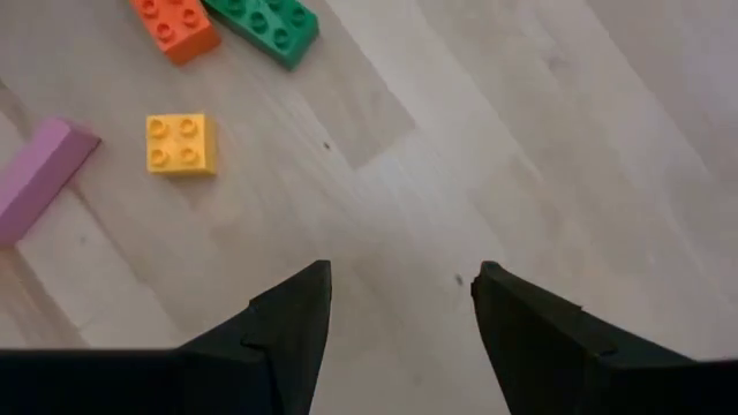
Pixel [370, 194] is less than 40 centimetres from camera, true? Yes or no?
yes
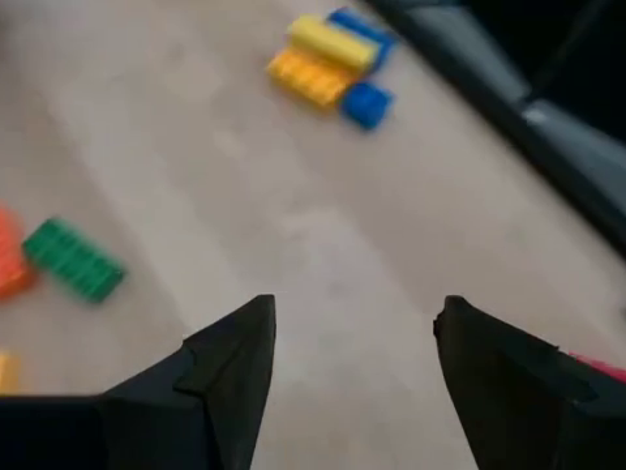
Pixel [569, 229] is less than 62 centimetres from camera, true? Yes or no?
yes
